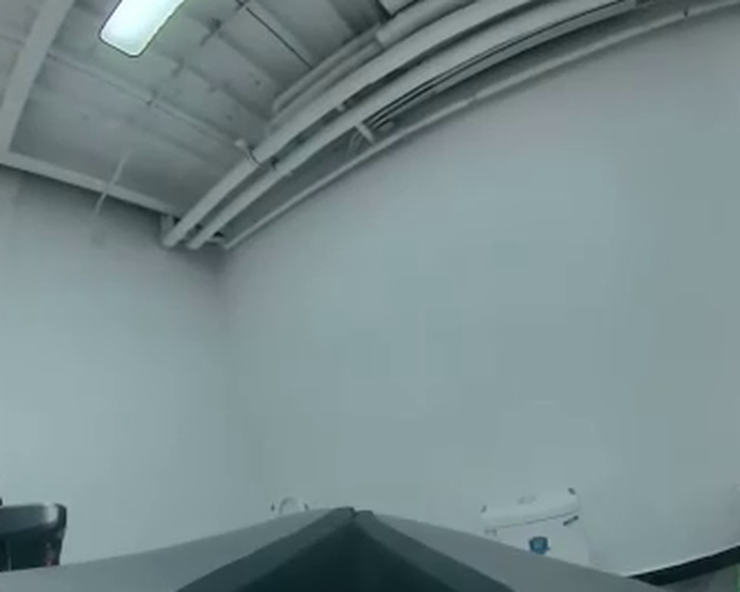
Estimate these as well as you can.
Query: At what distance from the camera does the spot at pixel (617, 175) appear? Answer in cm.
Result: I'd say 143 cm.
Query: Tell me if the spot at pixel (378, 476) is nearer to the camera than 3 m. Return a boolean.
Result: true
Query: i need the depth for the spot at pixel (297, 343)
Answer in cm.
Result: About 219 cm from the camera.
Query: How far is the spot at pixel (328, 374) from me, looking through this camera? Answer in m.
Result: 2.03 m or so.
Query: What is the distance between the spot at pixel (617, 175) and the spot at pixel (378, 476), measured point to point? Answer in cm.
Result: About 204 cm.
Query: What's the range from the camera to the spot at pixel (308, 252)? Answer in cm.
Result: Its depth is about 228 cm.
